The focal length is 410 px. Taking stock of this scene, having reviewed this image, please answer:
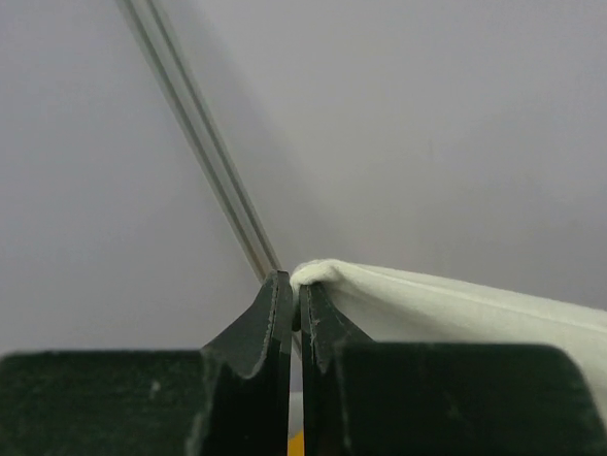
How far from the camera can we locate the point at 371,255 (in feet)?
1.751

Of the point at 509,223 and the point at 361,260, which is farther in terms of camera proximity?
the point at 361,260

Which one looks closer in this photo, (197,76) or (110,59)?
(110,59)

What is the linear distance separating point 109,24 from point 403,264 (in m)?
0.430

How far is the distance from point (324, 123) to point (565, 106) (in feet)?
0.737

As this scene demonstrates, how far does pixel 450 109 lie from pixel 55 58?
0.383 meters

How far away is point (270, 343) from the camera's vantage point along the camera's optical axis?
82 millimetres

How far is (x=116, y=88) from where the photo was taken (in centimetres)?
43.2

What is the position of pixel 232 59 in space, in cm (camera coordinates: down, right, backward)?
(-18.4, -7.8, -44.2)

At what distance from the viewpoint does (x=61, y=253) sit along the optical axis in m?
0.416

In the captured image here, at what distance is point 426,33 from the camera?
34.9cm

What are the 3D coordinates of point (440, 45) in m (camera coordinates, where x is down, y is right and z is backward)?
(-0.158, 0.119, -0.350)

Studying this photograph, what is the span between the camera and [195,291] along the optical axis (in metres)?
0.523

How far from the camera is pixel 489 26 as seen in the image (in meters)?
0.326

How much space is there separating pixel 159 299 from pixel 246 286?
0.144 meters

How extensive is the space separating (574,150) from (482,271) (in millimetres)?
173

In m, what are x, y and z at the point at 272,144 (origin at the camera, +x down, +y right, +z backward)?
(-0.100, -0.037, -0.490)

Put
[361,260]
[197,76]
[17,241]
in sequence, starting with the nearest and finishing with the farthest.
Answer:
[17,241] → [197,76] → [361,260]

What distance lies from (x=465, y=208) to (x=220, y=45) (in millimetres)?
318

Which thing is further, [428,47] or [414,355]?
[428,47]

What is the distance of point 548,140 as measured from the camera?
35.8 cm

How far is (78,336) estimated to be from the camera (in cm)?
43.5

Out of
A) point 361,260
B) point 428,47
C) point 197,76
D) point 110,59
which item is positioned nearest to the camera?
point 428,47
